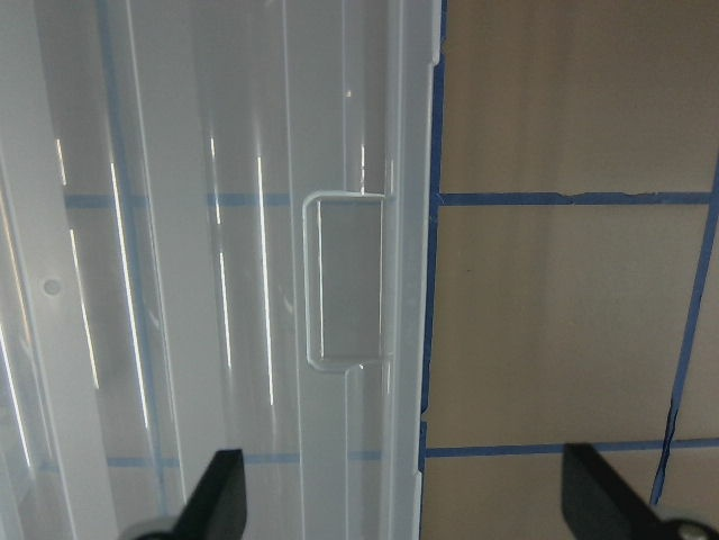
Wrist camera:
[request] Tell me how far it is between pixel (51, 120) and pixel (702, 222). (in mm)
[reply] That's roughly 527 mm.
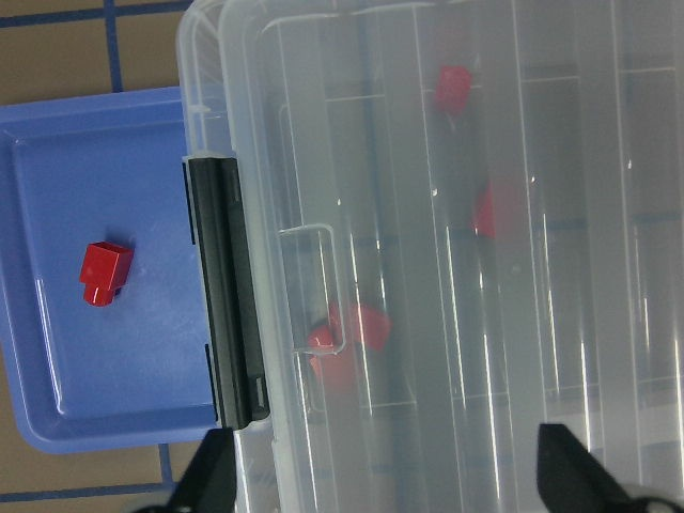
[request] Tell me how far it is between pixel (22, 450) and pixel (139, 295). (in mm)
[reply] That's roughly 207 mm.
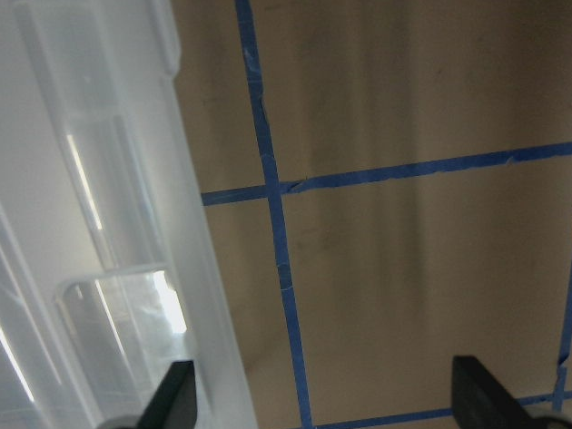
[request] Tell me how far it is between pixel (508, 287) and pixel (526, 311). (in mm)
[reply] That's roughly 31 mm.
